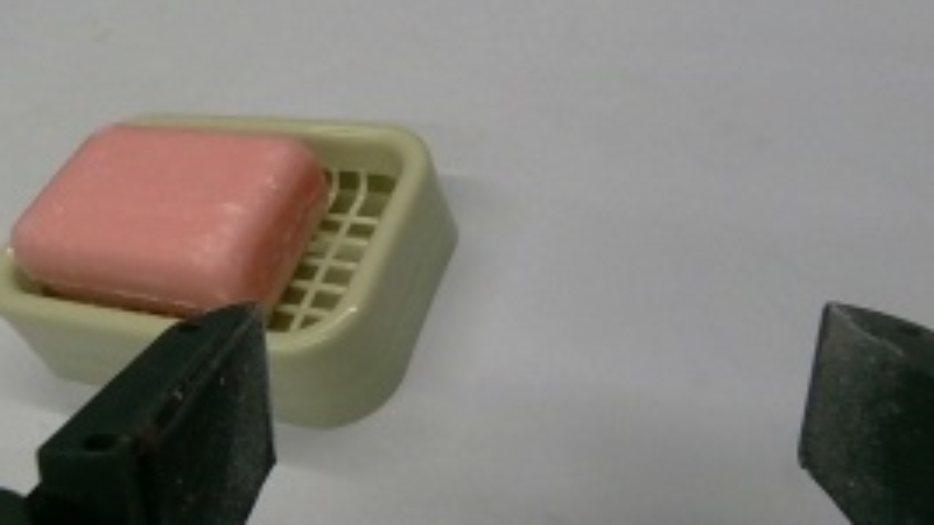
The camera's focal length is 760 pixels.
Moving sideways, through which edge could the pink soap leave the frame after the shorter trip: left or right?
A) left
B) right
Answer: A
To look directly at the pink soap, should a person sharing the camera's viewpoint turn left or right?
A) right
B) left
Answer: B
